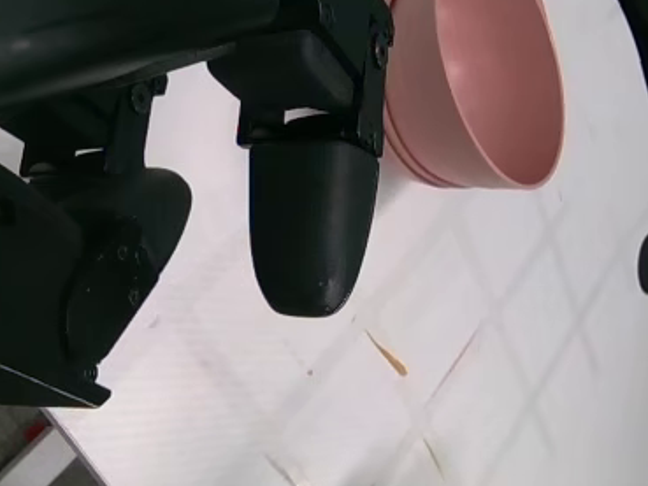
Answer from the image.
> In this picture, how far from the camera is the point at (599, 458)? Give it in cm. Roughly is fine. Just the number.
62
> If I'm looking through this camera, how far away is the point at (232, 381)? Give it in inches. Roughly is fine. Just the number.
13
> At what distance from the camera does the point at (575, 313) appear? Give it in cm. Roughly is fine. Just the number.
57
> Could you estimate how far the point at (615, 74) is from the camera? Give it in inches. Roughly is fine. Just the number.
24
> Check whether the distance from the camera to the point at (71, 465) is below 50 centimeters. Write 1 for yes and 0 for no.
0
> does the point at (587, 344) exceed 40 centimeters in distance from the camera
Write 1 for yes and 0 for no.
1
